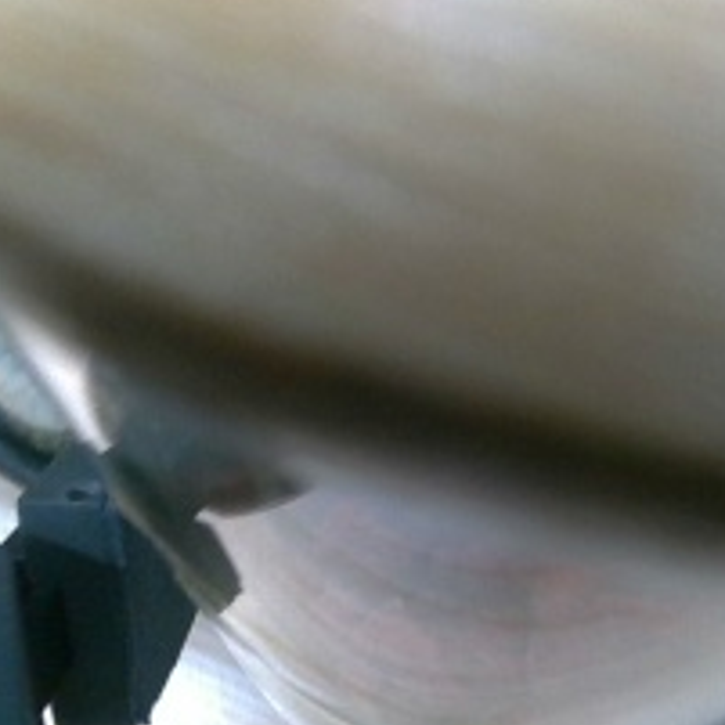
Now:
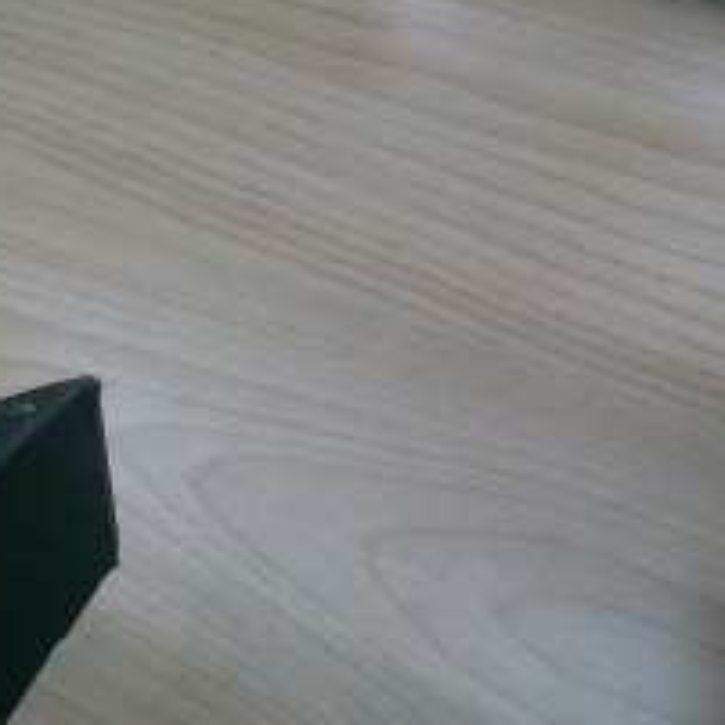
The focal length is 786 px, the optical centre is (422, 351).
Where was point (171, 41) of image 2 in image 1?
out of view
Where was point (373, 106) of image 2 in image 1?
out of view
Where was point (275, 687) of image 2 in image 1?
out of view
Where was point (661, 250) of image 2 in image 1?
out of view
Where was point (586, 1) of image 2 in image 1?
out of view
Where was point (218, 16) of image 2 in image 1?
out of view
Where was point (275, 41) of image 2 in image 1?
out of view
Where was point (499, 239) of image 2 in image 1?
out of view
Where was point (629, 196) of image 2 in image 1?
out of view
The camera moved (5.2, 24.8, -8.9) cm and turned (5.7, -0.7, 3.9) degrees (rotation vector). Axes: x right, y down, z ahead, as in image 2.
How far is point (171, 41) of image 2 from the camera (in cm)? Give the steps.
In image 1: out of view, so can't triangulate
Estimated depth: about 19.5 cm
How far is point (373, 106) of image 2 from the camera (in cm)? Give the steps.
In image 1: out of view, so can't triangulate
Estimated depth: about 18.1 cm
